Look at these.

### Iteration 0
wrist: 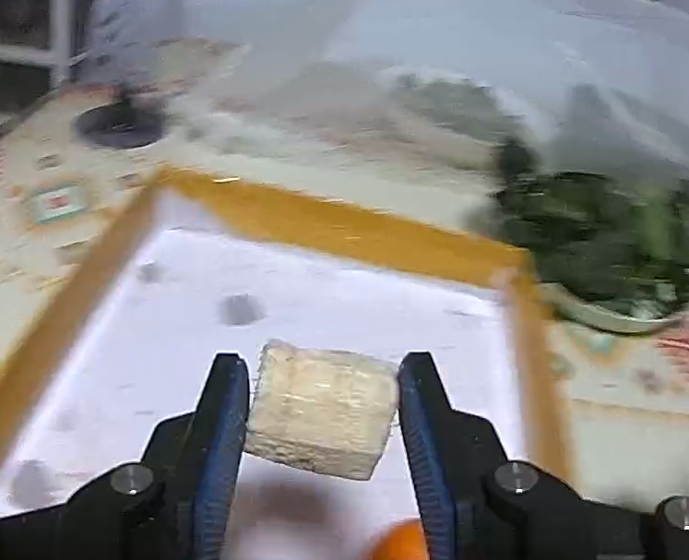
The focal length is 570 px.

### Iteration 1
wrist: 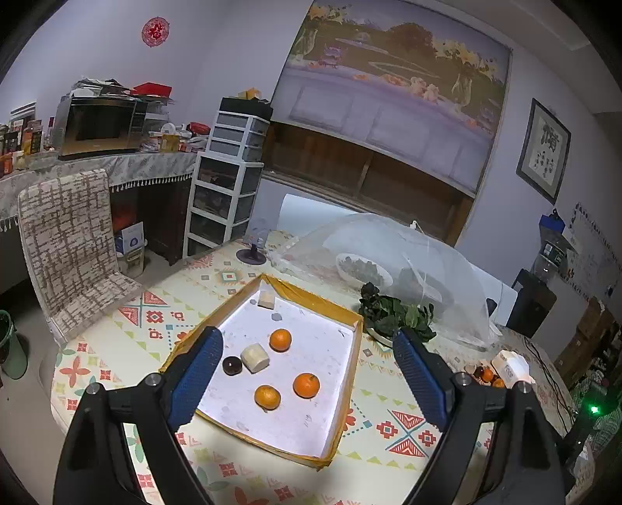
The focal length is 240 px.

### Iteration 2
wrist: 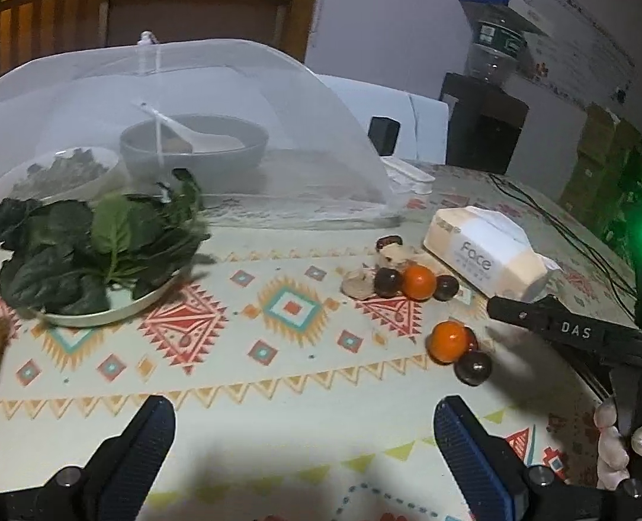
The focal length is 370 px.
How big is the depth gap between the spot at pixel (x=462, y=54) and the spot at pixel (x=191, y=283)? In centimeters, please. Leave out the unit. 113.0
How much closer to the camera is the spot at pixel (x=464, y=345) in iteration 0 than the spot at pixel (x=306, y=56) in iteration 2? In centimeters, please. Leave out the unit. 94.2
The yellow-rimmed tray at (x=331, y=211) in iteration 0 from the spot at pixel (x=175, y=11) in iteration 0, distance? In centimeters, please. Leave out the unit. 132.4
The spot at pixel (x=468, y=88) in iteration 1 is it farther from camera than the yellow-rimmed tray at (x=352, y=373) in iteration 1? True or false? true
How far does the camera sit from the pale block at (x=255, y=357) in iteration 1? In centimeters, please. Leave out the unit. 30.6
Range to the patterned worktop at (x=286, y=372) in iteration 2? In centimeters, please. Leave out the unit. 24.9
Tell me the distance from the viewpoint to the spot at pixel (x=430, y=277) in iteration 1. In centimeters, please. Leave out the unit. 65.4
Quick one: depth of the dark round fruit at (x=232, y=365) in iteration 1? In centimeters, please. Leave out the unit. 29.2
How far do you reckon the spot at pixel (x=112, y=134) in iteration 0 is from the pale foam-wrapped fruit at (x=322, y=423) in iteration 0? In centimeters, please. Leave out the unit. 38.5
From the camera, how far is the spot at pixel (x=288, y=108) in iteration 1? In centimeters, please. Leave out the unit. 138.8
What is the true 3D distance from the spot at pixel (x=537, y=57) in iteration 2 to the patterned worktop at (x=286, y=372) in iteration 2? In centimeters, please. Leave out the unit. 220.4
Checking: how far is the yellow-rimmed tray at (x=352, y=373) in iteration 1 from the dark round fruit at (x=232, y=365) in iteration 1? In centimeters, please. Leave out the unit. 17.5
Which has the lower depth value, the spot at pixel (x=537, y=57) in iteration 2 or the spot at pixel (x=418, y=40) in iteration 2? spot at pixel (x=418, y=40) in iteration 2
